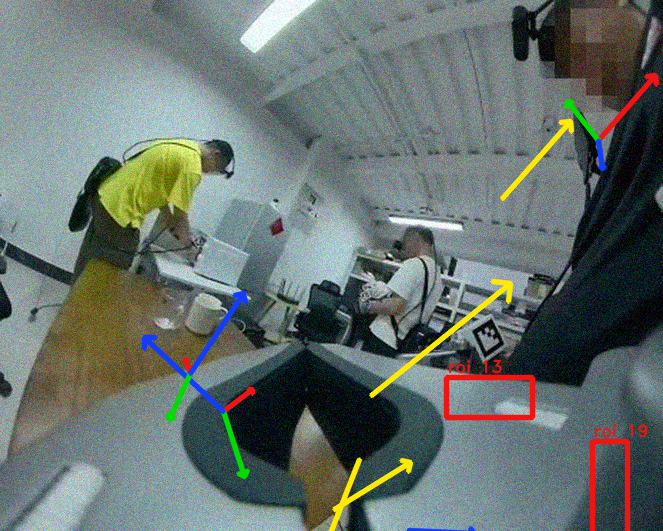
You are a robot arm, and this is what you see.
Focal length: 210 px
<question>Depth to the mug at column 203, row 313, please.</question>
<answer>about 0.58 m</answer>
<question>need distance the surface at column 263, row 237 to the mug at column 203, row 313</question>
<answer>about 1.40 m</answer>
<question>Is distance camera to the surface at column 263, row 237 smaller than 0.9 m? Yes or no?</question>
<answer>no</answer>
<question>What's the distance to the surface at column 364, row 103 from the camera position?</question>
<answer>about 1.87 m</answer>
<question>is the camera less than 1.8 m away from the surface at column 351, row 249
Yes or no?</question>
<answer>no</answer>
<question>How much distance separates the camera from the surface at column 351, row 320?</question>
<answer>about 2.34 m</answer>
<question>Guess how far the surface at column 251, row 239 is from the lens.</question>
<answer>about 1.79 m</answer>
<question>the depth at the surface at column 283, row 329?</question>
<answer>about 2.28 m</answer>
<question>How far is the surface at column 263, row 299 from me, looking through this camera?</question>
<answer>about 2.24 m</answer>
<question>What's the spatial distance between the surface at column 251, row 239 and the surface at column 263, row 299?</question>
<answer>about 0.75 m</answer>
